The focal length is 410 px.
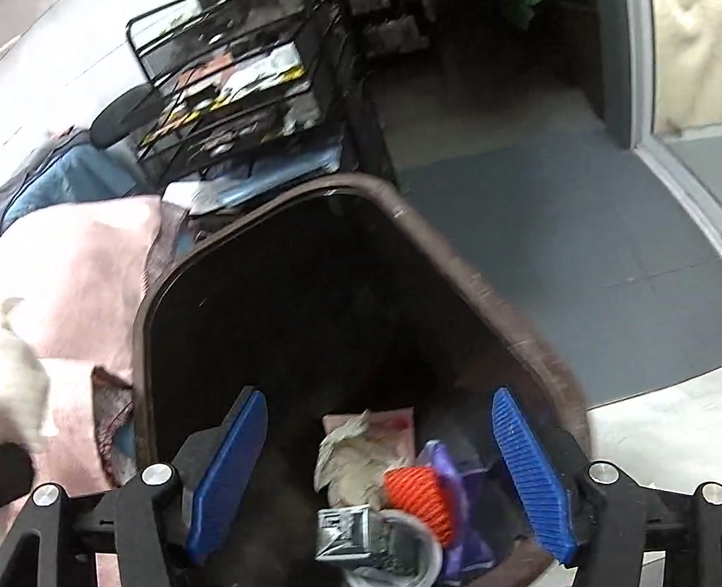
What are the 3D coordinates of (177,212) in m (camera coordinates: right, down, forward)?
(-0.235, -0.102, 0.483)

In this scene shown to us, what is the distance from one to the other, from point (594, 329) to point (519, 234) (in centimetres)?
38.9

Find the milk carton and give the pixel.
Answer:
(346,534)

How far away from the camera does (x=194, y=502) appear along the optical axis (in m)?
0.07

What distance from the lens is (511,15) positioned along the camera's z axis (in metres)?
1.49

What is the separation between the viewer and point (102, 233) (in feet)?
1.13

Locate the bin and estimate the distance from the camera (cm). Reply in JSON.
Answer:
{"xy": [507, 311], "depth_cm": 18.2}

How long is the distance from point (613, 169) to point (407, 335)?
1210 millimetres

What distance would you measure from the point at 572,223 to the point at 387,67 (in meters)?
2.20

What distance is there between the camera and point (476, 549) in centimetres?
31.7

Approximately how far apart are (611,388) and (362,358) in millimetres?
605

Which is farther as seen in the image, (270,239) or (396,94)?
(396,94)

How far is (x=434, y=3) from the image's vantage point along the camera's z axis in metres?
2.71

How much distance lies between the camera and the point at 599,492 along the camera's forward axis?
6.3cm

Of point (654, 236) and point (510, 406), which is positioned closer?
point (510, 406)

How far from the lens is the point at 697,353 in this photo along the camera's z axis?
68.6 centimetres

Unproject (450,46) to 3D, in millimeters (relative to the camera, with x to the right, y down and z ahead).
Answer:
(645, -1836, 2626)

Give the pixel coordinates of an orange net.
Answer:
[419, 500]

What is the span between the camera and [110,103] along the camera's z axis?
1.06m

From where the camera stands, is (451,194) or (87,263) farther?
(451,194)
